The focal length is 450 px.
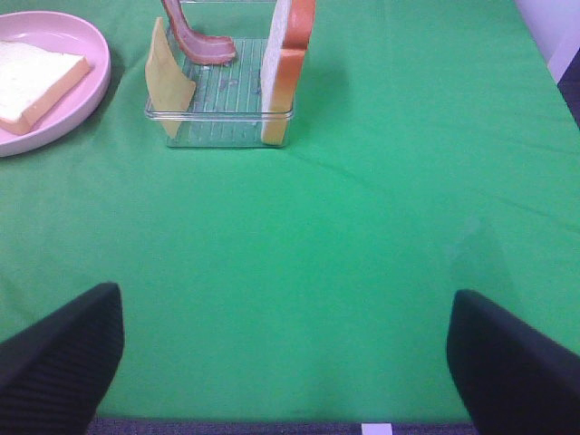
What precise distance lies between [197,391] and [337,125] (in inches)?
10.67

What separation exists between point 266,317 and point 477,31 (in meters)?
0.420

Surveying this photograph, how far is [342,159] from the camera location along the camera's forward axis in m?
0.424

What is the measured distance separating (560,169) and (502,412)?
1.262 feet

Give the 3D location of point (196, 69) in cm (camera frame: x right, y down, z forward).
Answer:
(-10.3, -14.4, 49.7)

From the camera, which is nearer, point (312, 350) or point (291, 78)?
point (312, 350)

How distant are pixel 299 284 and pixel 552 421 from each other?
27.7 cm

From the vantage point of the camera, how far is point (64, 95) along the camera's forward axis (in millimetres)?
471

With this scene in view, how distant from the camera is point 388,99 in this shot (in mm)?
470

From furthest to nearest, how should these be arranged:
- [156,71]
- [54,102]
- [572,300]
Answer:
[54,102] → [156,71] → [572,300]

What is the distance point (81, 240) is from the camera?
14.80 inches

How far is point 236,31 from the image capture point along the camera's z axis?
0.542 m

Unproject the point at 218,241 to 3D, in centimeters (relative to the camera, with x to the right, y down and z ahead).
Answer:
(-5.9, 3.3, 37.5)

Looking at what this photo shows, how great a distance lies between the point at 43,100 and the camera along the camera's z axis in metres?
0.446

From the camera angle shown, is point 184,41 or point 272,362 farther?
point 184,41

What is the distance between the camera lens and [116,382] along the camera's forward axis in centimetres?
31.4

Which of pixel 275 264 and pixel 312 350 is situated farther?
pixel 275 264

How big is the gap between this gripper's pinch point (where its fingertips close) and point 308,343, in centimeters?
21.9

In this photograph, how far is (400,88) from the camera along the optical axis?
48.0 cm

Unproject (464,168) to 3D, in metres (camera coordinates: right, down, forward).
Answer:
(0.160, -0.030, 0.418)

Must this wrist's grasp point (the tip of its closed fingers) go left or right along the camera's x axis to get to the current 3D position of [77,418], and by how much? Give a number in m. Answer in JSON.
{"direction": "left", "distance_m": 0.045}

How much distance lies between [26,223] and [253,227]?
0.191 metres

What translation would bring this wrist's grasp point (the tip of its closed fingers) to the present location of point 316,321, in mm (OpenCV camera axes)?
(20, 58, 216)

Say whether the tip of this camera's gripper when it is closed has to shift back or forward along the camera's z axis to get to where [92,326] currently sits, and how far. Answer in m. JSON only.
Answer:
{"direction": "back", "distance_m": 0.019}

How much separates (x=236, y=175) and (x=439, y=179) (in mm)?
184

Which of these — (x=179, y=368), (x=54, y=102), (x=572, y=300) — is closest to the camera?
(x=179, y=368)

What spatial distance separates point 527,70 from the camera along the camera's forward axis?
495mm
